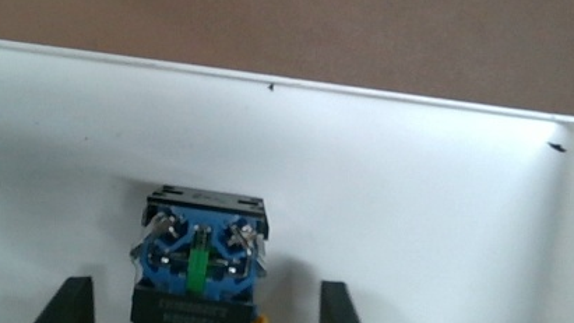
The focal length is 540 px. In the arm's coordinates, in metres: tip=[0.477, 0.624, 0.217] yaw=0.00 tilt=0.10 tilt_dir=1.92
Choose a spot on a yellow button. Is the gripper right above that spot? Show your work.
Yellow button: at (196, 294)
Going straight down, the gripper lands at: (209, 302)
Error right in the picture ≈ -0.002 m
Error up in the picture ≈ 0.010 m
Picture right, in the arm's axes = (cos(yaw), sin(yaw)) = (cos(0.00), sin(0.00)) = (1.000, 0.000)
Picture up, in the arm's axes = (-sin(yaw), cos(yaw)) = (0.000, 1.000)
Move = error right × picture right + error up × picture up = -0.002 × (1.000, 0.000) + 0.010 × (0.000, 1.000) = (-0.002, 0.010) m
New position = tip + move = (0.477, 0.624) + (-0.002, 0.010) = (0.475, 0.634) m
Distance to move = √((-0.002)² + 0.010²) = 0.010 m
Lined up (within 0.02 m)? 0.010 < 0.02, so yes
